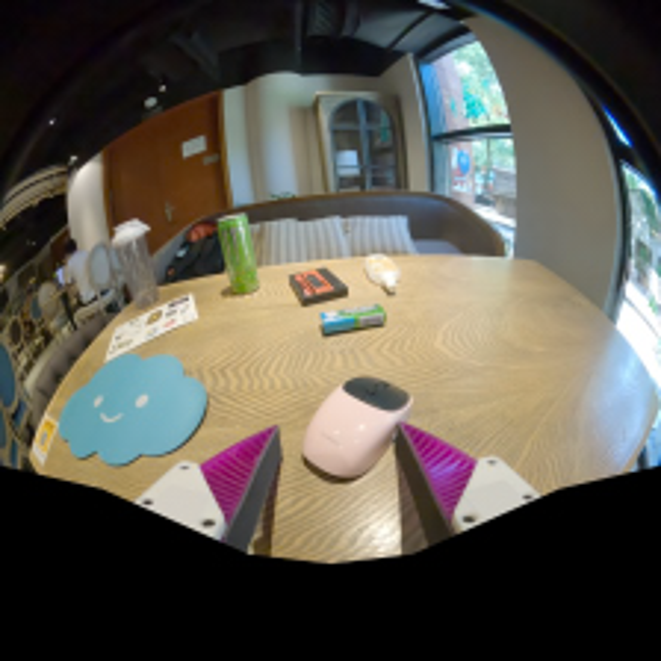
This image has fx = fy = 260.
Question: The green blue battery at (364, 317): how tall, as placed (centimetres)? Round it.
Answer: 2 cm.

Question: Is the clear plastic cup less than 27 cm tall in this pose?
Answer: Yes.

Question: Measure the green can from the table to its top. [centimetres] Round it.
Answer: 14 cm.

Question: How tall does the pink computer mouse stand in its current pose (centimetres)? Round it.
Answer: 4 cm.

